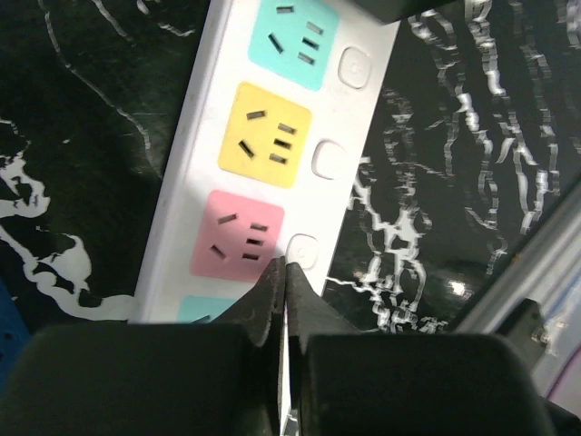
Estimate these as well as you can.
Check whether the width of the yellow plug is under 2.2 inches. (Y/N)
Y
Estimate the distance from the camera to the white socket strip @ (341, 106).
Close to 6.1 inches.
